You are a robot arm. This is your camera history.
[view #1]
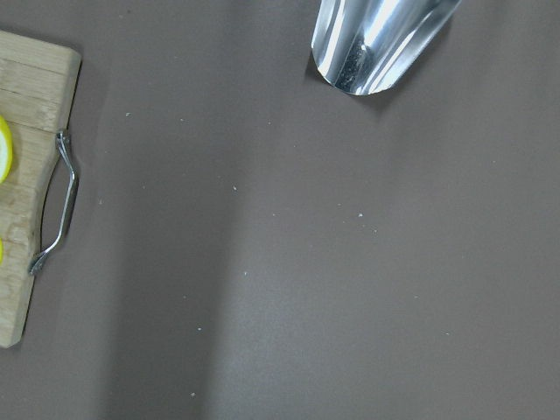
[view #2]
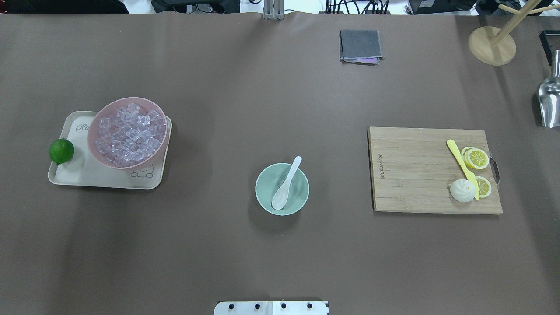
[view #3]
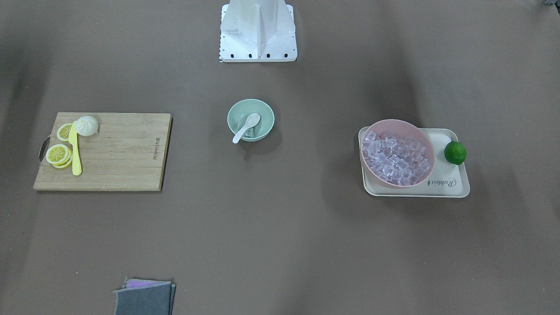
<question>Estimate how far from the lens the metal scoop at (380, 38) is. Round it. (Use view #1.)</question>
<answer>30 cm</answer>
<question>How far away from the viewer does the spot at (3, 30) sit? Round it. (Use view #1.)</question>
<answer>32 cm</answer>
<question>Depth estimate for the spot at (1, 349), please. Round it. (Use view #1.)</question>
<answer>34 cm</answer>
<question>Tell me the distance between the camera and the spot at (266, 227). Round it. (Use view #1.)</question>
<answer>33 cm</answer>
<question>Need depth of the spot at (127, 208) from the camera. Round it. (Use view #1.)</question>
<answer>33 cm</answer>
